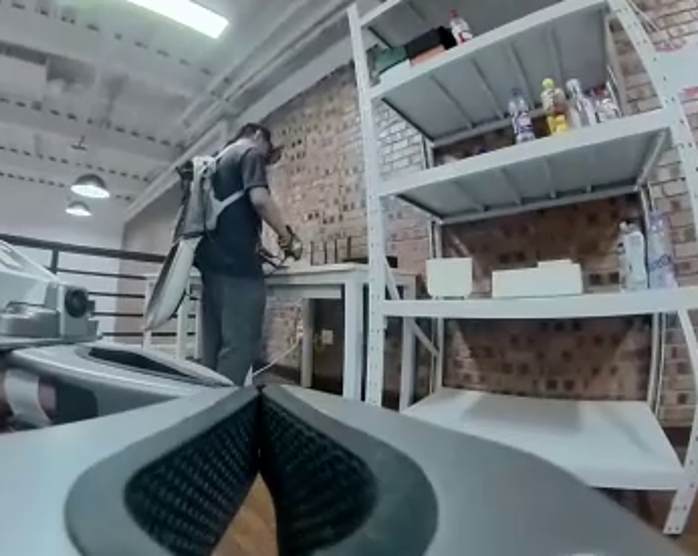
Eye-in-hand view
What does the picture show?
A person wearing a backpack-like device stands at a white table beside a tall shelving unit holding bottles and boxes, with gripper jaws in the foreground.

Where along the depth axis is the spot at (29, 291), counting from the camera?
Looks like 0.1 meters.

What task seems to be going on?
Someone seems to be working with a handheld device at a table.

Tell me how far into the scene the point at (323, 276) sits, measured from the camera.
Depth: 1.3 meters.

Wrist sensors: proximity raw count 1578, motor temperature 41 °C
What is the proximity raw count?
1578

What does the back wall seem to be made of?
Brick

